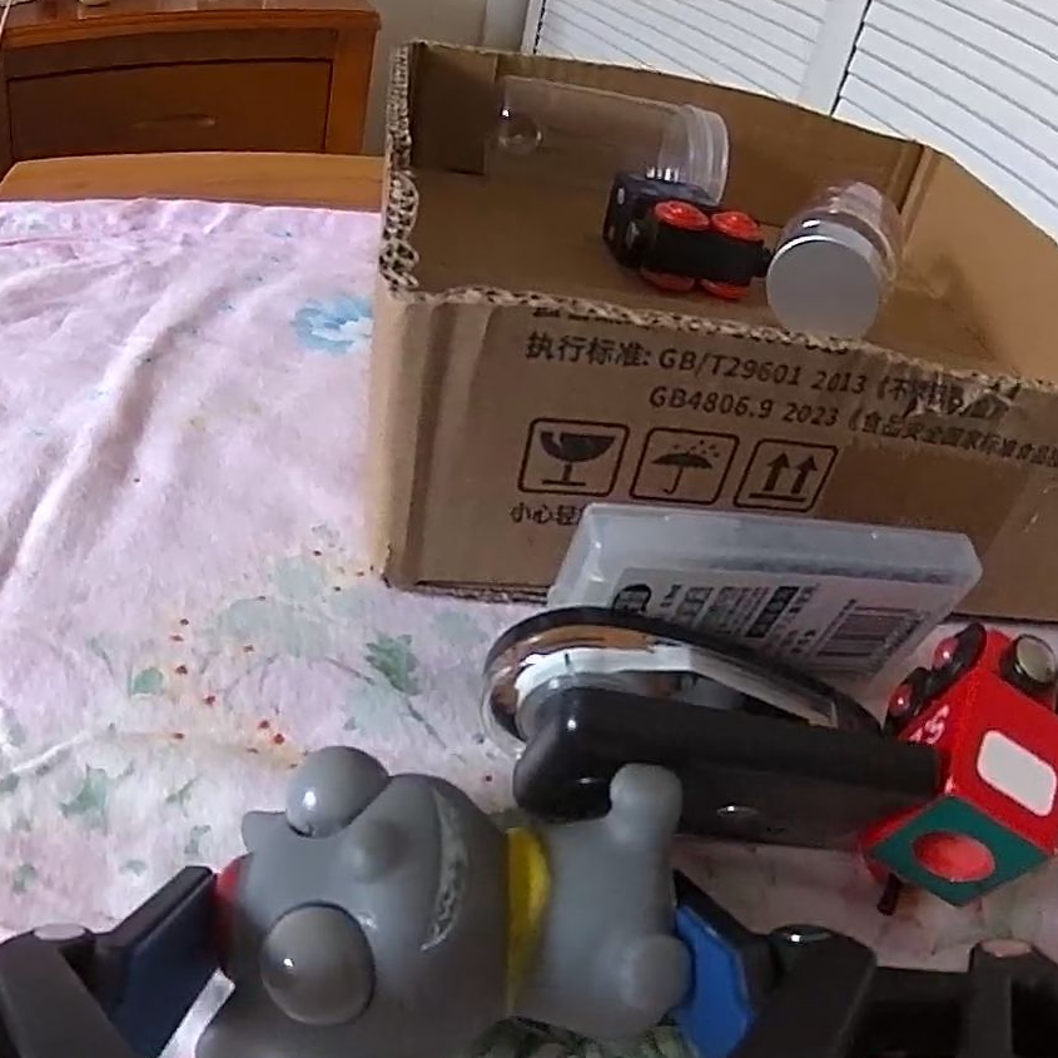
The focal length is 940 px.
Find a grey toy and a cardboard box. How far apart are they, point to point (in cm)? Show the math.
Grey toy: pixel (386, 923), depth ≈ 11.7 cm
Cardboard box: pixel (1012, 410), depth ≈ 17.4 cm
Gap in the image plane ≈ 16.2 cm
Depth gap = 17.4 - 11.7 = 5.7 cm
Distance = sqrt(gap in the image plane^2 + depth gap^2) = sqrt(16.2^2 + 5.7^2) = 17.2 cm
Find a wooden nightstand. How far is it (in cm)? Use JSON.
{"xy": [178, 64], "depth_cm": 85.4}
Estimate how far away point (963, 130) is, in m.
0.534
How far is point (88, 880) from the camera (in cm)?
16.0
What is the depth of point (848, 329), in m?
0.272
